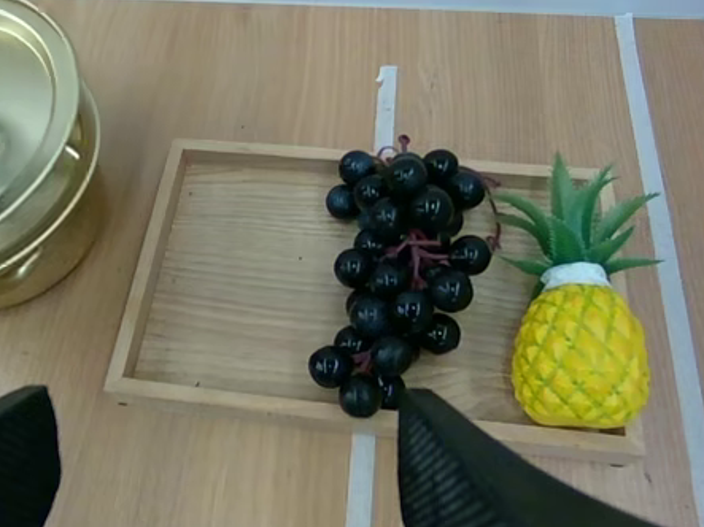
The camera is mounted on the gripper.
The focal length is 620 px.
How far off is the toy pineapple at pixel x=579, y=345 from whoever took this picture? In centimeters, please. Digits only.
27.6
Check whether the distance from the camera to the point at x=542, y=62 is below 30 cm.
no
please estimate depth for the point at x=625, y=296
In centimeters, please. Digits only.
33.7
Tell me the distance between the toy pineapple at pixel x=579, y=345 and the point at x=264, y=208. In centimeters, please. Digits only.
19.0
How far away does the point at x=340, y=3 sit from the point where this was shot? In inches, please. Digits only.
18.0
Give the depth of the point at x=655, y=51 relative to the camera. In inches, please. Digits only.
17.3
